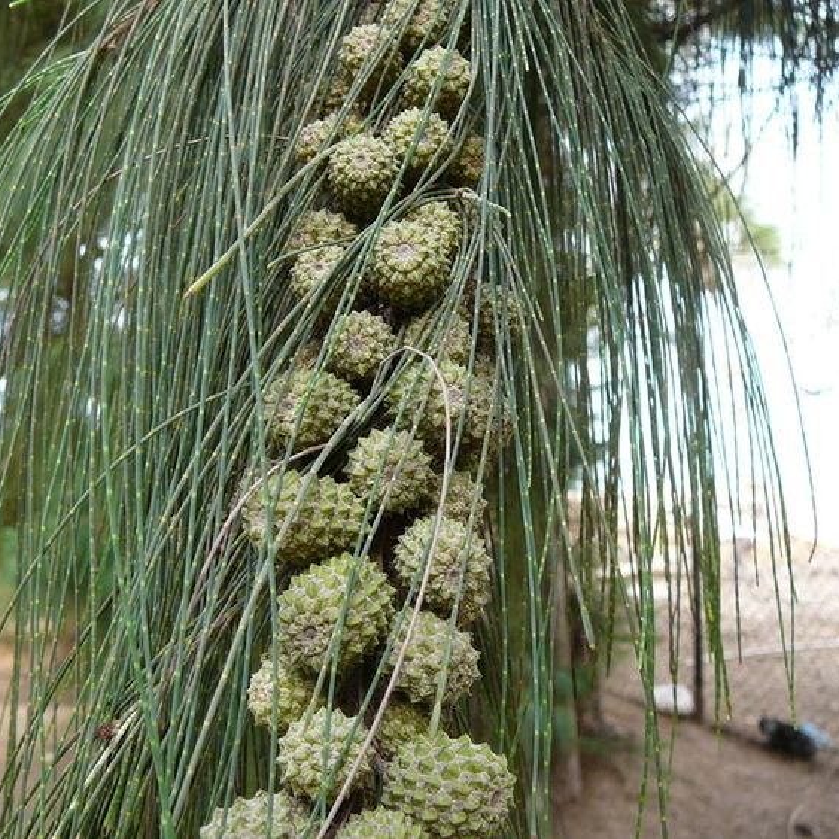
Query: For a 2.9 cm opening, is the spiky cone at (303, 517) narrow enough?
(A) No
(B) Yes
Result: (B)
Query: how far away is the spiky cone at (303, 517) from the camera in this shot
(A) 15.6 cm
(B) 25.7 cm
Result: (B)
